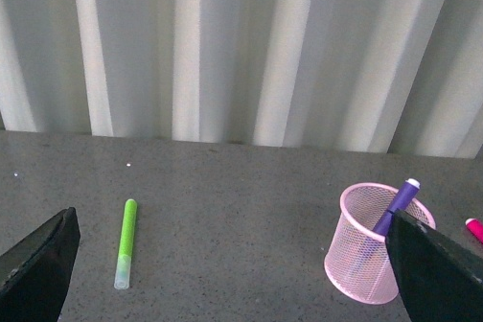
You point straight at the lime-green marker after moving 8.9 centimeters left and 25.8 centimeters down.
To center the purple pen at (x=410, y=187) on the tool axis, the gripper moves 21.5 centimeters right and 16.5 centimeters down.
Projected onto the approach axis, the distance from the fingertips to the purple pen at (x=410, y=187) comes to 24.0 centimeters.
